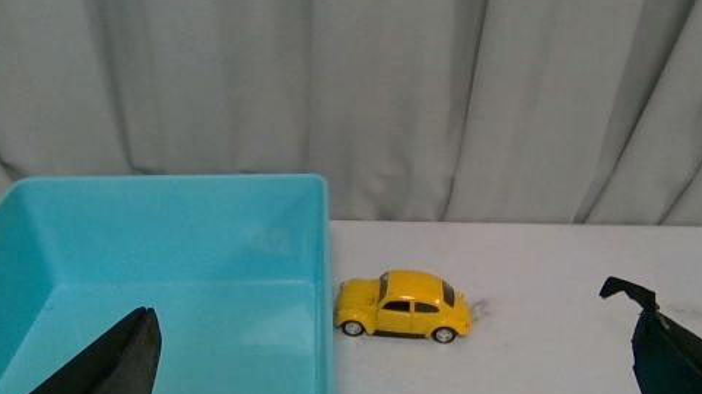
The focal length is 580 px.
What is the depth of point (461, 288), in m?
0.499
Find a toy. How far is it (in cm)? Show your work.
Pixel: (402, 304)
Endpoints: (401, 334), (406, 270)
Apparent span = √((406 - 401)² + (334 - 270)²) = 64 px
Actual span ≈ 4.8 cm
Depth = focal length · actual span / apparent span = 580 · 4.8 / 64 = 43.5 cm
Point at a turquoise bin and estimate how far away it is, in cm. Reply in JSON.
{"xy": [263, 393], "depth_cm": 39.8}
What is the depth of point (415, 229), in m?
0.577
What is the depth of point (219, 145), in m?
0.518
